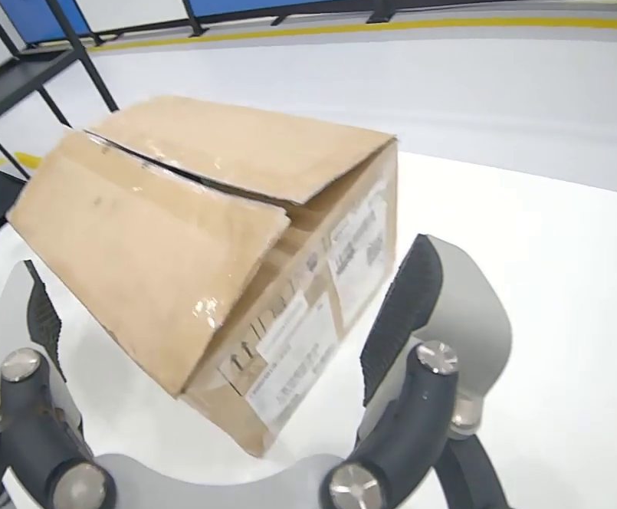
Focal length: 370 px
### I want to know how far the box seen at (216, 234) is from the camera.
220 mm.

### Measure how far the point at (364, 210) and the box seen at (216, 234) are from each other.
120 mm.

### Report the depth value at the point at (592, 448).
291 mm.

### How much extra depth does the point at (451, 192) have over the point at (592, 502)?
181 mm.

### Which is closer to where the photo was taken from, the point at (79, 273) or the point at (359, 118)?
The point at (79, 273).

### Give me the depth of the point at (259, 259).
201 mm.

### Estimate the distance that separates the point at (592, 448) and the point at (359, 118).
1536 mm.

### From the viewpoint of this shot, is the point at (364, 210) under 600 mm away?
Yes.

